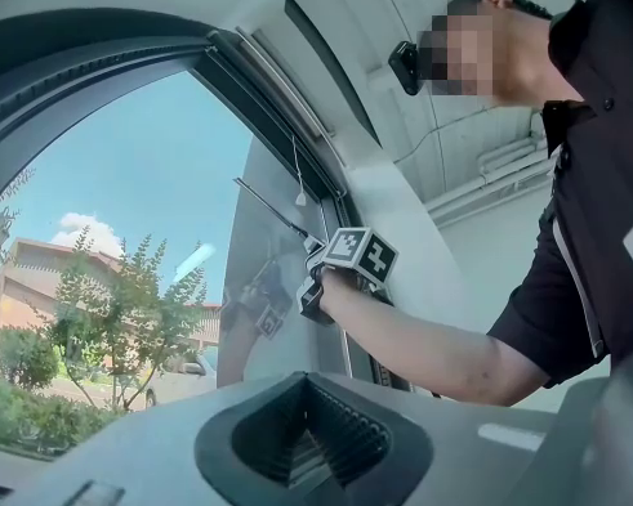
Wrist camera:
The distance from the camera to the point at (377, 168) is 86 cm.
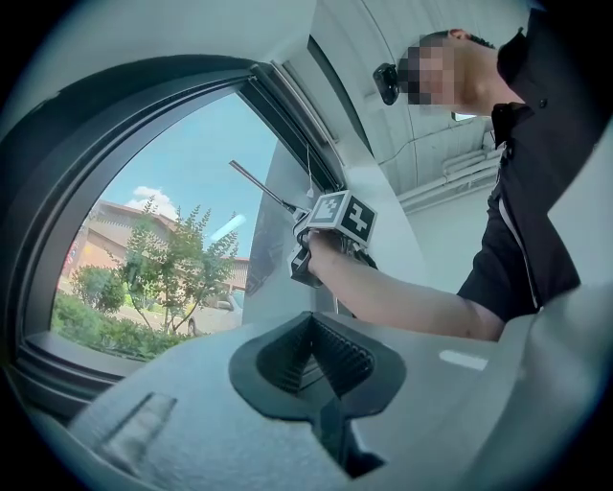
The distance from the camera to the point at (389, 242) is 57 cm.
